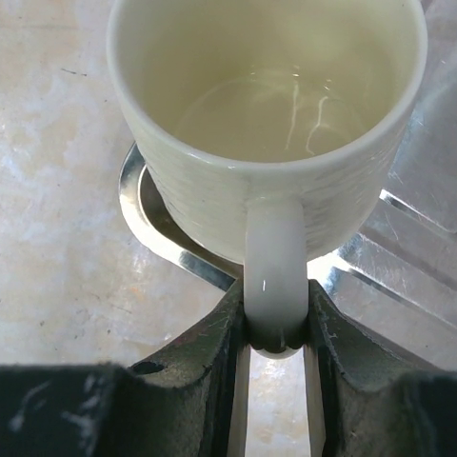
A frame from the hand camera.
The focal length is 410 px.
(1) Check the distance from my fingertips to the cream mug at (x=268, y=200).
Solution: 4.3 centimetres
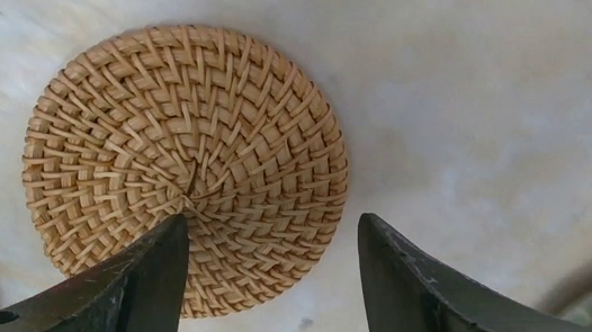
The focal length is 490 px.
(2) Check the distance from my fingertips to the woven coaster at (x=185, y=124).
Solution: 4.0 centimetres
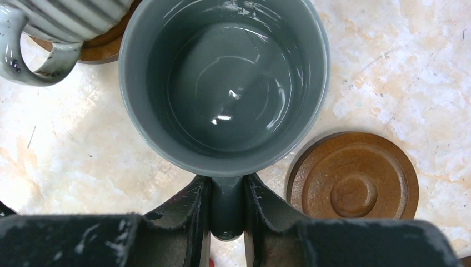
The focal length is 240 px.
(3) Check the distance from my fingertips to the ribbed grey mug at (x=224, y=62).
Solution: 6.3 centimetres
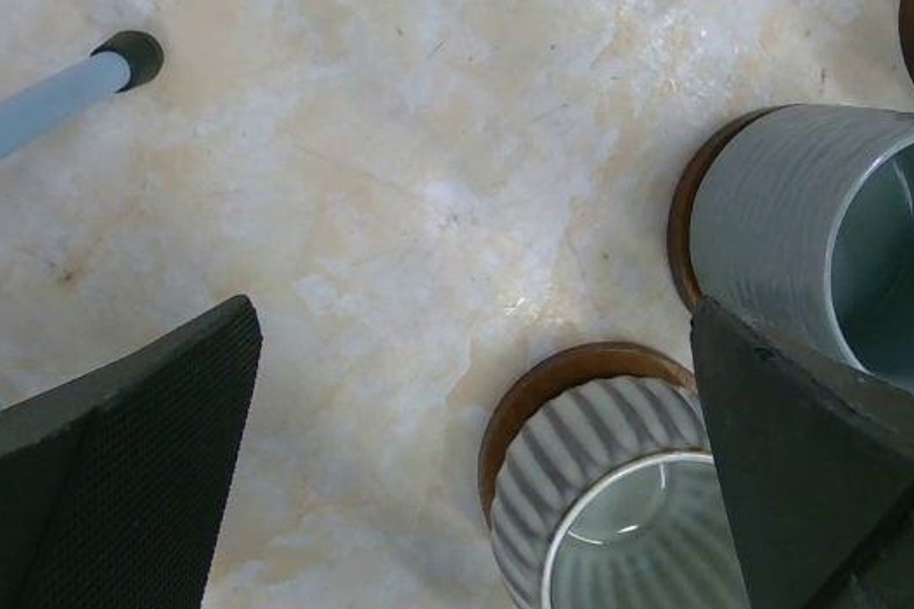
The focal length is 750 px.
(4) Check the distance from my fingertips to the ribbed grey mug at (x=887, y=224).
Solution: 23.6 centimetres
